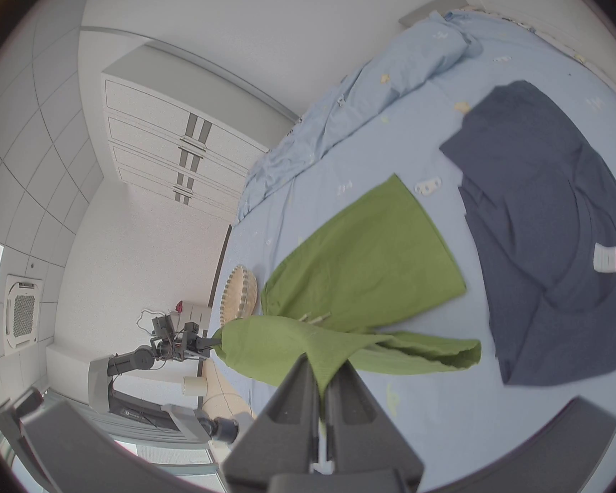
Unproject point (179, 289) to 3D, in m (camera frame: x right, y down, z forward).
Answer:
(-2.220, 0.701, 2.756)

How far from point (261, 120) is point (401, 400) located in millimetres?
1770

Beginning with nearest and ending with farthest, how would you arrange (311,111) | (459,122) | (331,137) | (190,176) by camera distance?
(459,122), (331,137), (311,111), (190,176)

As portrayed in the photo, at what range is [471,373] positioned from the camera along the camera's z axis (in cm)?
14.5

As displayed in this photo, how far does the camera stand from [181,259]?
2.642 m

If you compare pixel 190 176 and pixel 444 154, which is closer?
pixel 444 154

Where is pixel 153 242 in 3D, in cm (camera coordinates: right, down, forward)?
(-236.2, -9.9, 234.9)

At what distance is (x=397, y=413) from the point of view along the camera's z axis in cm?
18.9

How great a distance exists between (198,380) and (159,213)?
271.6 cm

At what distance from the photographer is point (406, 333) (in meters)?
0.230

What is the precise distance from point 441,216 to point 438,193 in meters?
0.046

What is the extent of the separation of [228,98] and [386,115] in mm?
1373

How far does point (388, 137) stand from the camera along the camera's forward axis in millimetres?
406

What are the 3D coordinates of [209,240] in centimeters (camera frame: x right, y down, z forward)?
(-154.3, -9.8, 270.4)

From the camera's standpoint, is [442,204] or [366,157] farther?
[366,157]

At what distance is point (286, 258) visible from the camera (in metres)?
0.554

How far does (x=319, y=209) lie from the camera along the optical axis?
0.536 meters

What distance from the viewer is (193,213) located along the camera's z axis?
2.422 meters

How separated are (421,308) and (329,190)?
0.403 metres

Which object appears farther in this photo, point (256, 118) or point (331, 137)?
point (256, 118)

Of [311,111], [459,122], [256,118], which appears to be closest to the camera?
[459,122]

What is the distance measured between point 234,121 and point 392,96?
3.915 feet

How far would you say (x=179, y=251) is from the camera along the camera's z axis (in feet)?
8.464
